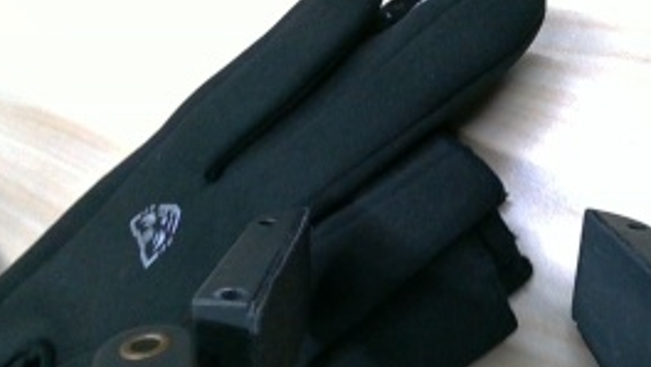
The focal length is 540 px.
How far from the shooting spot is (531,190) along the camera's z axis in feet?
0.403

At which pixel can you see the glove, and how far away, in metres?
(277,158), 0.132 metres

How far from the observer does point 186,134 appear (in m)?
0.149

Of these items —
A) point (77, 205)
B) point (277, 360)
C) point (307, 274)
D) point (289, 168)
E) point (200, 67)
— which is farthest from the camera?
point (200, 67)

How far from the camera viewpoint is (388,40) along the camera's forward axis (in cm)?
12.8

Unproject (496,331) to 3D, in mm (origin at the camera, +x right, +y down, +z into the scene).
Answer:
(37, 32, 112)

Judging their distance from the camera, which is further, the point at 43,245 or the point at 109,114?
the point at 109,114

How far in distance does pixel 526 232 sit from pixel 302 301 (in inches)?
2.25

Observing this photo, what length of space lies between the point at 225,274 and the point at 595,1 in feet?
0.389

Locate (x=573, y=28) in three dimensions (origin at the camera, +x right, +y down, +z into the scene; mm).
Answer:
(64, -40, 134)

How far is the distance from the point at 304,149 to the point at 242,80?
0.028 m

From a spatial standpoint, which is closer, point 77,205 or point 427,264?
point 427,264

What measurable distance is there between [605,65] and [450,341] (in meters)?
0.080

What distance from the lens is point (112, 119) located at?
0.671ft

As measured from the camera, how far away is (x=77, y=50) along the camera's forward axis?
233 mm

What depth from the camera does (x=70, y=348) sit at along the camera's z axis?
0.145 m

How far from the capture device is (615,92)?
0.122 meters

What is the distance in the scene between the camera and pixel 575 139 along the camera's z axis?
122 mm
